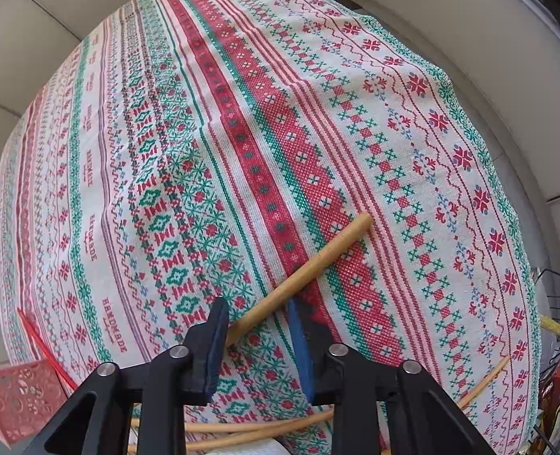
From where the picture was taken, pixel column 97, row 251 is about 148 millimeters away.
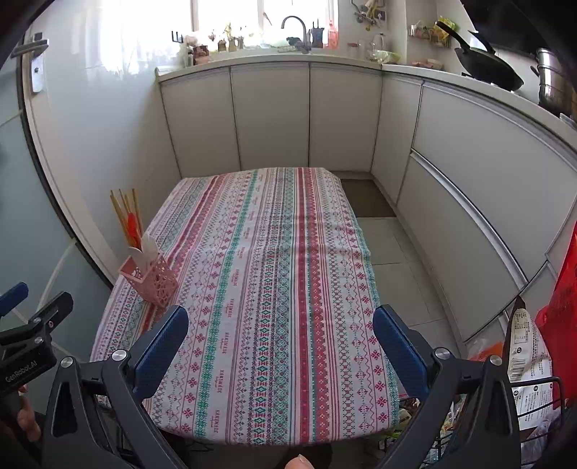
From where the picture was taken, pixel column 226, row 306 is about 411 millimeters away.
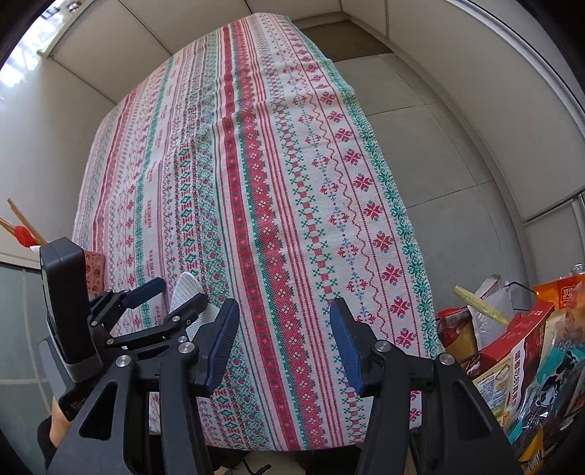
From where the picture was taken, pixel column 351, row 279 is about 187 millimeters away.
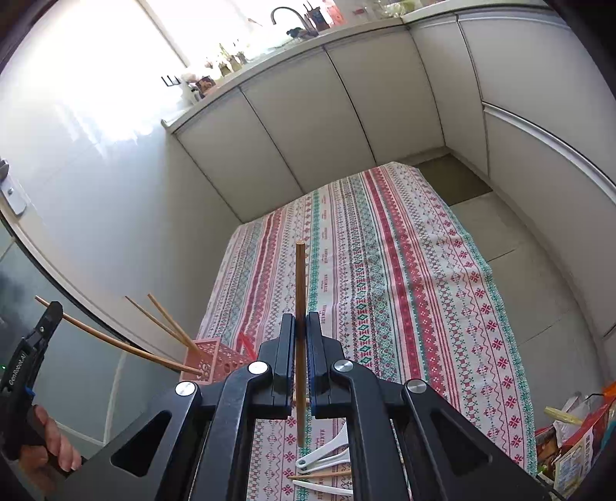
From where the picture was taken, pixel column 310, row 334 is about 106 millimeters away.
